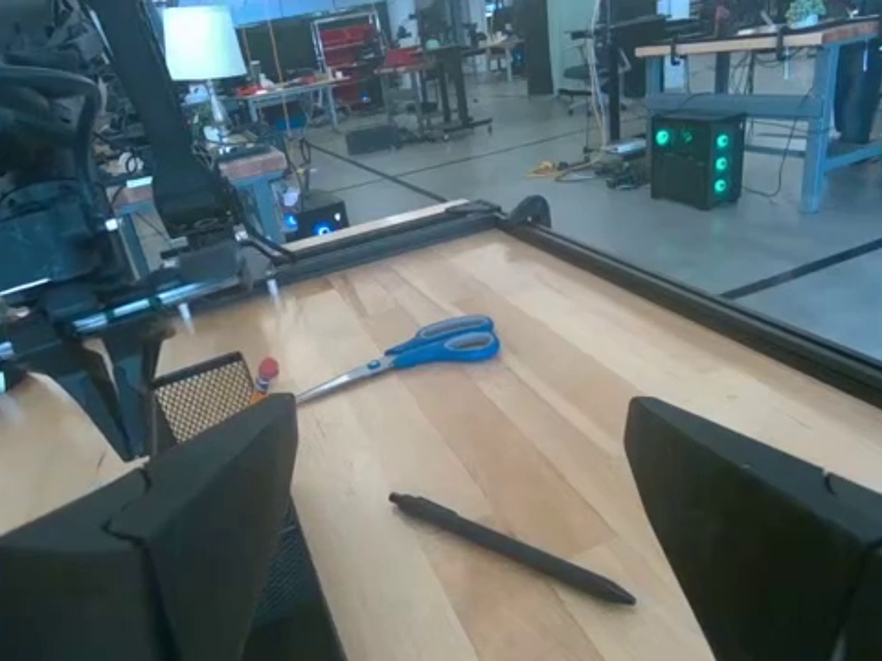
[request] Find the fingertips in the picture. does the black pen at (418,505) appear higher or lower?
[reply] Lower
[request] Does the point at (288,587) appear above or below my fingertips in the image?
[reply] Below
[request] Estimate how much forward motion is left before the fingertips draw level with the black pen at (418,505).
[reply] Approx. 19.5 centimetres
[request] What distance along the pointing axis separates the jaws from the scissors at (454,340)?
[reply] Approx. 38.8 centimetres
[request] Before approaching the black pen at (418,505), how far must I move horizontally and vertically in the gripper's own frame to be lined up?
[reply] Left 1.0 centimetres, down 16.5 centimetres
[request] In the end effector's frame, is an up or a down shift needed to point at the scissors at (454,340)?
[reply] Down
